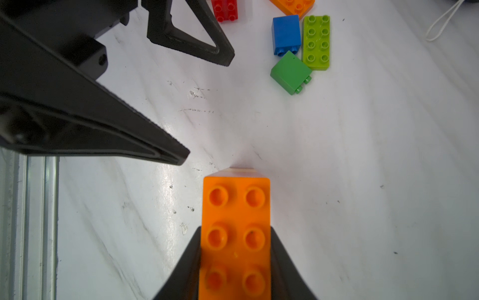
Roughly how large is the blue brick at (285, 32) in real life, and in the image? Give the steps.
True size: about 4.0 cm
Endpoints: (284, 16), (288, 50)
Size in the image = sqrt((288 - 284)^2 + (50 - 16)^2) = 34 px
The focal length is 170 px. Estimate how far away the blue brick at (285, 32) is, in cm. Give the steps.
Depth = focal length * true size / size in the image = 170 * 4.0 / 34 = 20.0 cm
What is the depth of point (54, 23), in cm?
7.6
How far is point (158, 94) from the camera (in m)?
0.233
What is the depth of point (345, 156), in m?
0.203
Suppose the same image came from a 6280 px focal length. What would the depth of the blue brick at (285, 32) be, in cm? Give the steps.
Depth = focal length * true size / size in the image = 6280 * 4.0 / 34 = 738.8 cm
